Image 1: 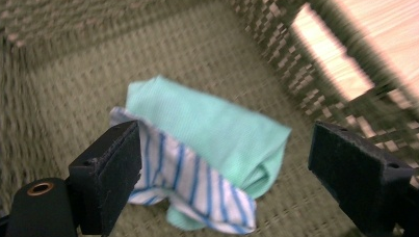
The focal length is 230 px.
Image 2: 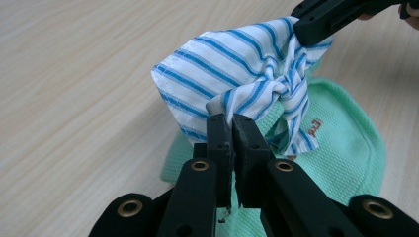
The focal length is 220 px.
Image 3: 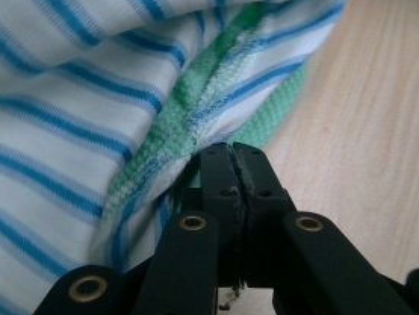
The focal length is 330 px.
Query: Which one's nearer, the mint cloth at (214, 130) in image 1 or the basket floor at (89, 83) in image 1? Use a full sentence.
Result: The mint cloth at (214, 130) in image 1 and the basket floor at (89, 83) in image 1 differ in depth, and the closer of them is the mint cloth.
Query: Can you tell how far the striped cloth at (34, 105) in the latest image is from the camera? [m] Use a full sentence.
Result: The estimated depth of the striped cloth at (34, 105) in the latest image from the camera is 0.088 m.
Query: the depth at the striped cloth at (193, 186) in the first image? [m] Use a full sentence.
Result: The striped cloth at (193, 186) in the first image sits 0.187 m from the camera.
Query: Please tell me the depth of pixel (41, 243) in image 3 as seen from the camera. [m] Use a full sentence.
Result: From the lens, pixel (41, 243) in image 3 is about 0.080 m away.
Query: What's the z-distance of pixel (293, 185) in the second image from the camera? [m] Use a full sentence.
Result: The distance from the camera to pixel (293, 185) in the second image is 0.062 m.
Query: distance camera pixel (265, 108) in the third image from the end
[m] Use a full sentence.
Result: The camera depth at pixel (265, 108) in the third image from the end is 0.246 m.
